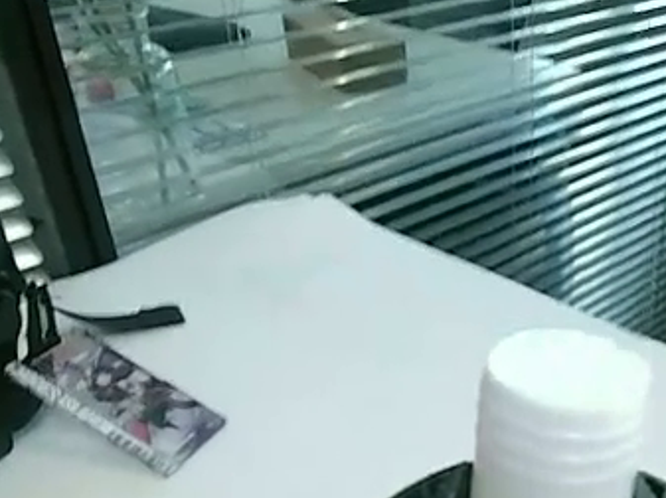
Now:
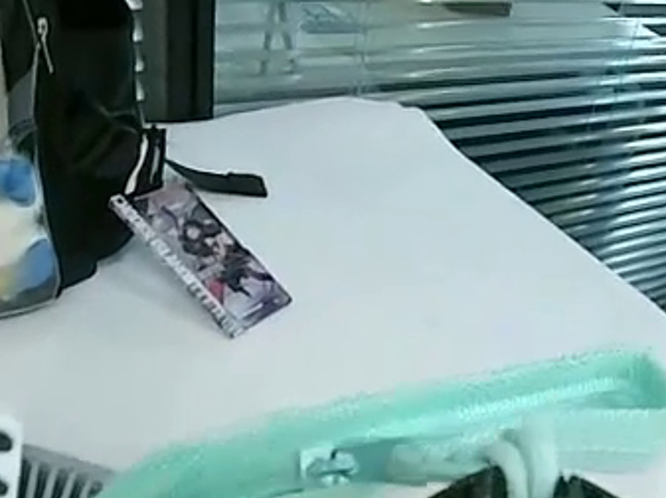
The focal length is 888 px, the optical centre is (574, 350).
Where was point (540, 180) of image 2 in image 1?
[481, 232]
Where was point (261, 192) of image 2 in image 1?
[179, 319]
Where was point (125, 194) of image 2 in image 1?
[20, 359]
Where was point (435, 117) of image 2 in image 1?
[356, 199]
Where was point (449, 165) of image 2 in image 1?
[369, 242]
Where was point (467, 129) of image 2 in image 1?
[395, 201]
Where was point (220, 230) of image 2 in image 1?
[132, 369]
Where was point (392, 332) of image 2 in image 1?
[339, 426]
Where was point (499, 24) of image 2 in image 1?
[398, 93]
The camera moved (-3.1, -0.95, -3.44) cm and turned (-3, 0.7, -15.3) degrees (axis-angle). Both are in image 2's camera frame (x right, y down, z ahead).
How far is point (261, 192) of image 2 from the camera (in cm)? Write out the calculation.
Same point in image 1: (179, 319)
Lens distortion: small
Without the rotation = (179, 319) rotated by (3, -0.7, 15.3) degrees = (192, 167)
Disparity in x = 192 - 261 = -69 px
Pixels from centre = 192 - 574 = -382 px
Depth = (focal length * move right - pixels from centre * move ahead) / disparity = (888 * (-3.1) - (-382) * (-3.44)) / (-69) = (-2752.8 - 1314.08) / (-69) = -4066.88 / (-69) = 58.9 cm
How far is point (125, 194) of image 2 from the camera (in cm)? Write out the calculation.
Same point in image 1: (20, 359)
Lens distortion: small
Without the rotation = (20, 359) rotated by (3, -0.7, 15.3) degrees = (26, 163)
Disparity in x = 26 - 125 = -99 px
Pixels from centre = 26 - 574 = -548 px
Depth = (focal length * move right - pixels from centre * move ahead) / disparity = (888 * (-3.1) - (-548) * (-3.44)) / (-99) = (-2752.8 - 1885.12) / (-99) = -4637.92 / (-99) = 46.8 cm
